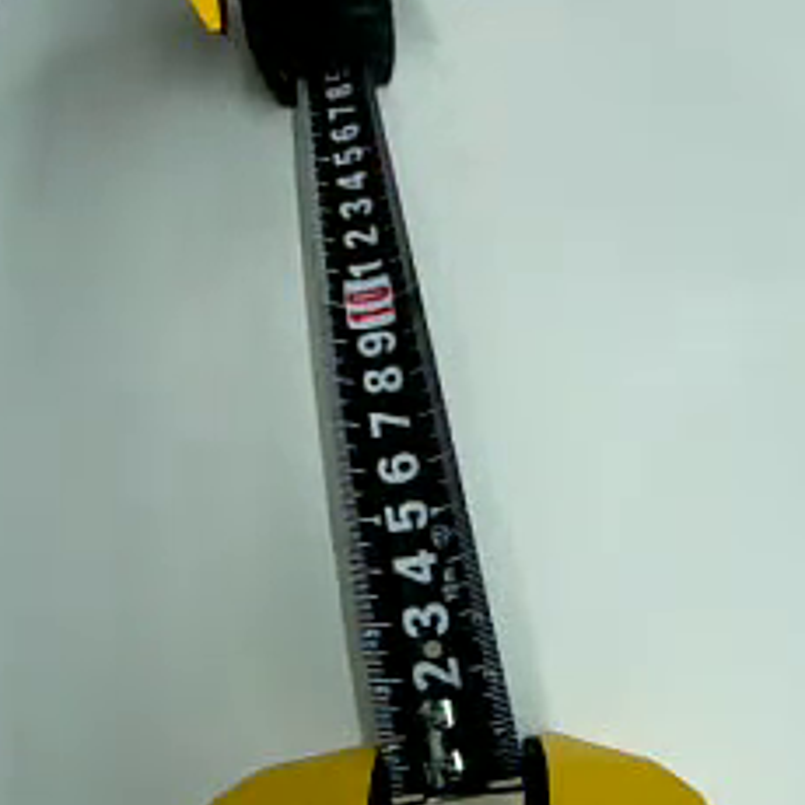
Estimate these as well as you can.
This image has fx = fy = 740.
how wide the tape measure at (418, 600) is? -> 2.4 cm
